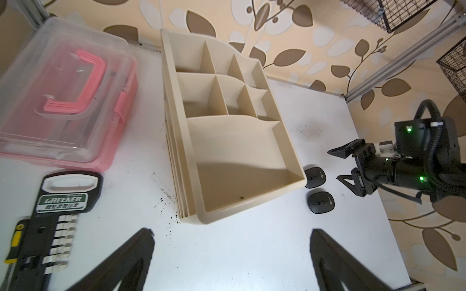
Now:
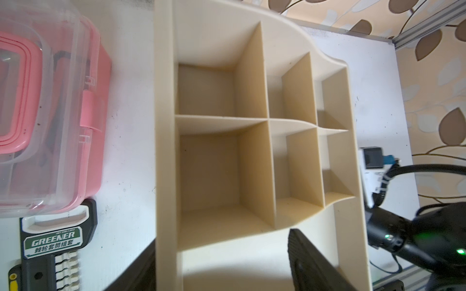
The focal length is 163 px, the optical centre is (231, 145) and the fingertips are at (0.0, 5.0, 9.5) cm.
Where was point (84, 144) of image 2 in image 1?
[113, 123]
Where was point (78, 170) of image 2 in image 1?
[104, 139]
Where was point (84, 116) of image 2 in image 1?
[117, 105]
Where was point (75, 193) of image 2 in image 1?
[97, 155]
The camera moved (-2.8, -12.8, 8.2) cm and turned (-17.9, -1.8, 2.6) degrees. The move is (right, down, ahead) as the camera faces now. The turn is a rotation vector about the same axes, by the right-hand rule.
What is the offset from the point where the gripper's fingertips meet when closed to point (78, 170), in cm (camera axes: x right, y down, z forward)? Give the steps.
Match in image 1: (104, 139)
Lens distortion: small
With the camera's turn undone = (104, 139) rotated by (17.9, 1.8, -2.6) degrees = (104, 93)
Shift in y = 93 - 170 = -77 px
Pixels from centre = 93 - 145 = -52 px
Depth = (focal length × move down - pixels from centre × move ahead) / shift = (163 × (-12.8) - (-52) × 8.2) / (-77) = (-2086.4 - (-426.4)) / (-77) = -1660 / (-77) = 21.6 cm
Right of the camera ≈ -20.5 cm
Down from the camera ≈ 3.2 cm
Offset = (right, down, depth) - fingertips = (-20.5, 3.2, 21.6) - (0.0, 5.0, 9.5) = (-20.5, -1.8, 12.1) cm
Would the fingertips close on that exact spot? no
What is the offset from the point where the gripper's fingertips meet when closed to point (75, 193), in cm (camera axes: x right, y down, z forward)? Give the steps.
Match in image 1: (97, 155)
Lens distortion: small
With the camera's turn undone = (97, 155) rotated by (17.9, 1.8, -2.6) degrees = (102, 110)
Shift in y = 110 - 193 = -83 px
Pixels from centre = 110 - 145 = -35 px
Depth = (focal length × move down - pixels from centre × move ahead) / shift = (163 × (-12.8) - (-35) × 8.2) / (-83) = (-2086.4 - (-287)) / (-83) = -1799.4 / (-83) = 21.7 cm
Right of the camera ≈ -21.0 cm
Down from the camera ≈ 6.0 cm
Offset = (right, down, depth) - fingertips = (-21.0, 6.0, 21.7) - (0.0, 5.0, 9.5) = (-21.0, 1.0, 12.2) cm
Would the fingertips close on that exact spot? no
